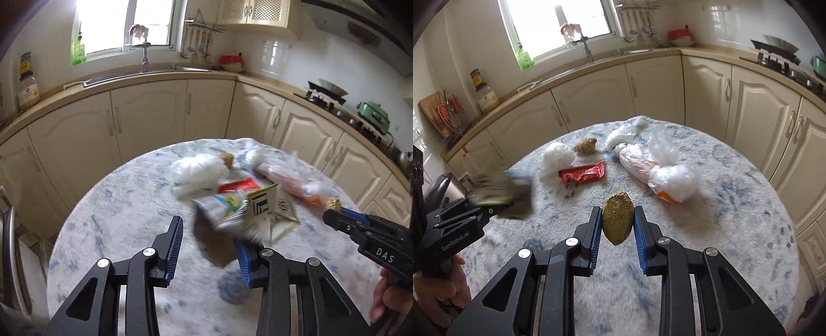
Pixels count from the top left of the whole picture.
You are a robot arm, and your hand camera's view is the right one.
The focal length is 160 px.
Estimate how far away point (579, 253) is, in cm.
7.3
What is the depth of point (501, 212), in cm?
14.0
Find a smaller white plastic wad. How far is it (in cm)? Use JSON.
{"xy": [618, 133], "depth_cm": 25.0}
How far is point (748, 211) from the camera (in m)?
0.134
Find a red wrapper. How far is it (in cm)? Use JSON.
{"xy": [583, 173], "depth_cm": 23.7}
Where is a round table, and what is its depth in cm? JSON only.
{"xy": [735, 227], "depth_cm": 12.8}
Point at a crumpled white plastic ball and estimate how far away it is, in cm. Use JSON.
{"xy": [556, 157], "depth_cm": 23.6}
